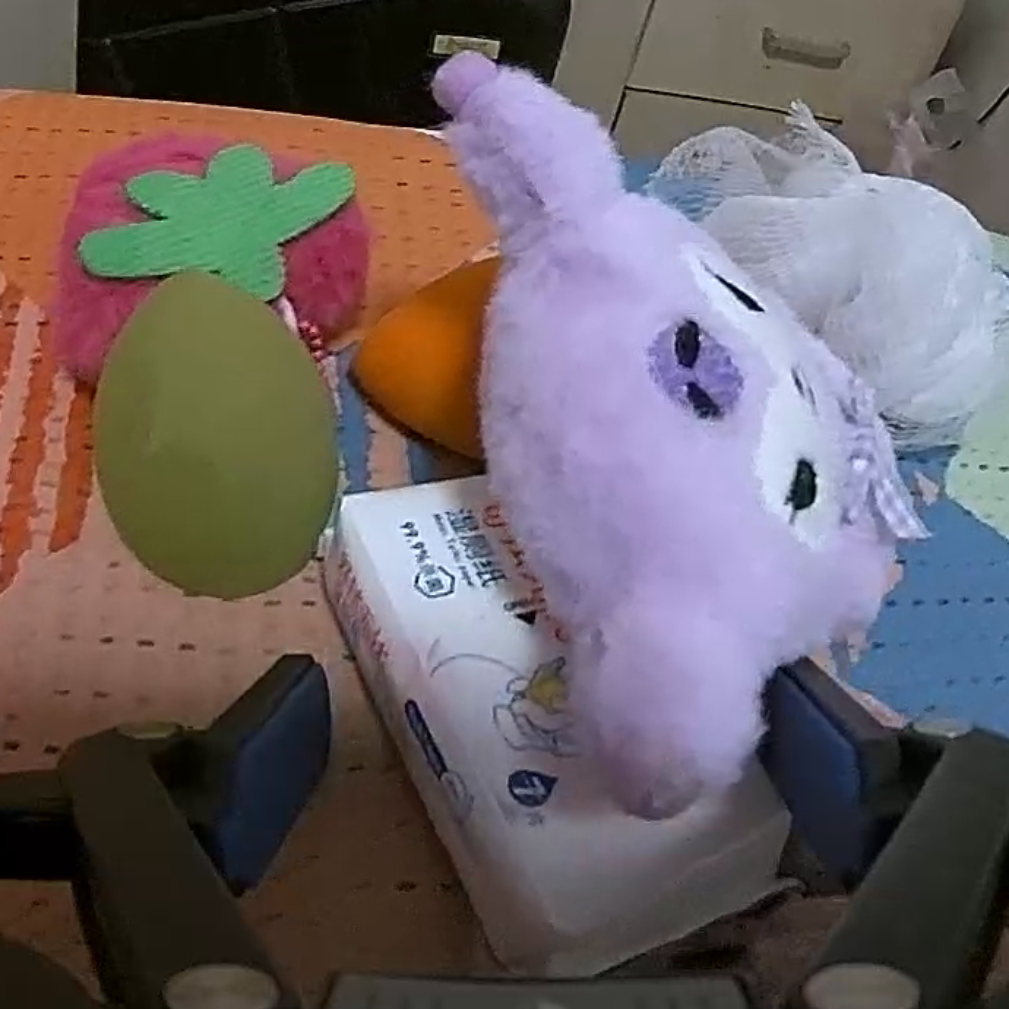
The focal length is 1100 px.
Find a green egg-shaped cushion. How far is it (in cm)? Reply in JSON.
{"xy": [215, 414], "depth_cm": 15.6}
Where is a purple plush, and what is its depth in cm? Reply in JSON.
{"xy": [695, 480], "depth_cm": 12.8}
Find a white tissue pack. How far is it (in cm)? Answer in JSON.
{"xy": [573, 883], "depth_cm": 12.9}
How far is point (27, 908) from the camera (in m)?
0.129
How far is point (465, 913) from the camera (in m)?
0.149
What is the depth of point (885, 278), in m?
0.205
